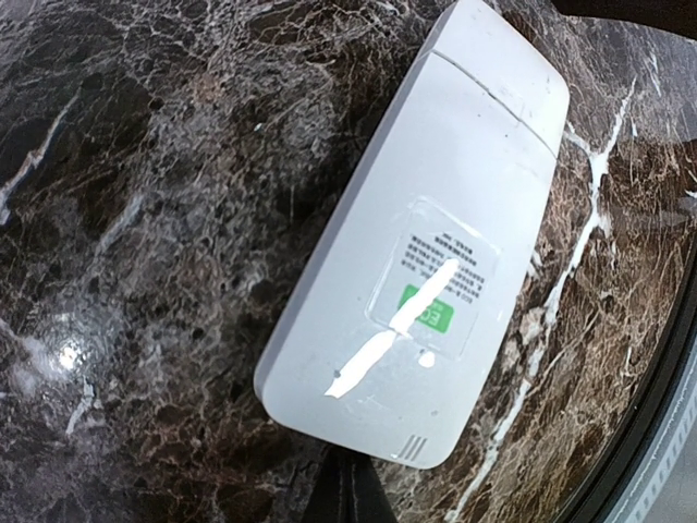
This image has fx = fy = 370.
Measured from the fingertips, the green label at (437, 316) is 4.7 centimeters away.
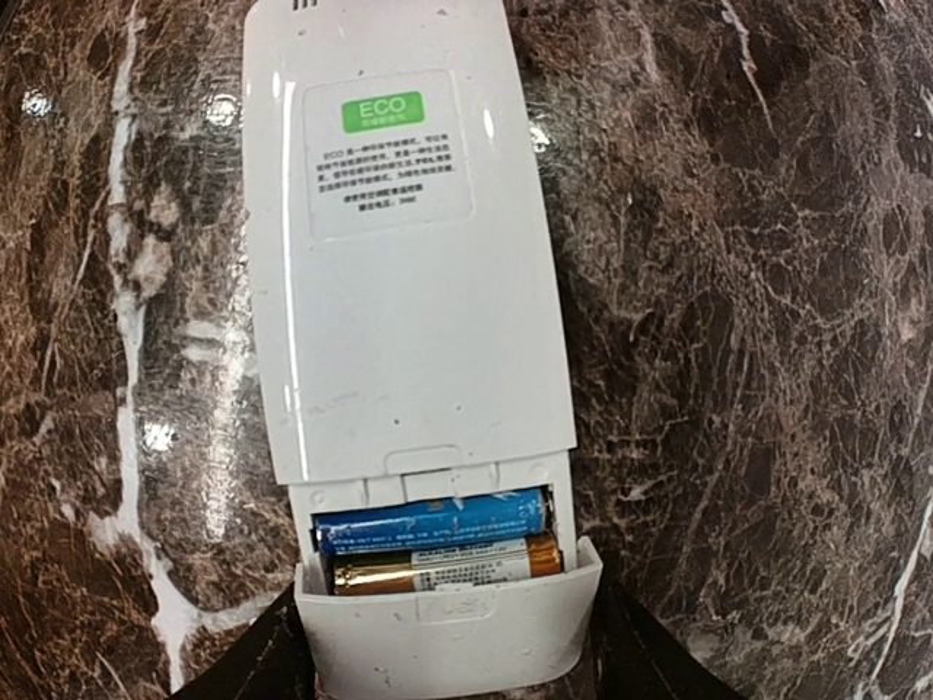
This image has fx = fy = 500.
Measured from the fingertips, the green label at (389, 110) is 9.7 centimeters away.
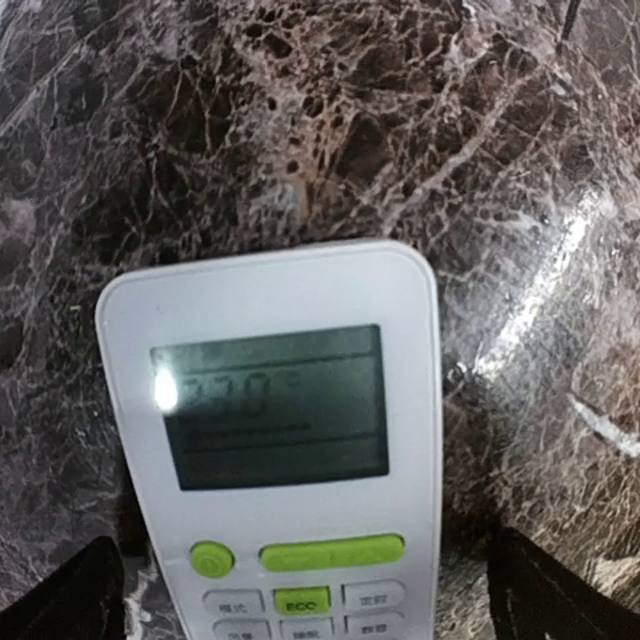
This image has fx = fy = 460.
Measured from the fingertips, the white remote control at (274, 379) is 5.0 centimeters away.
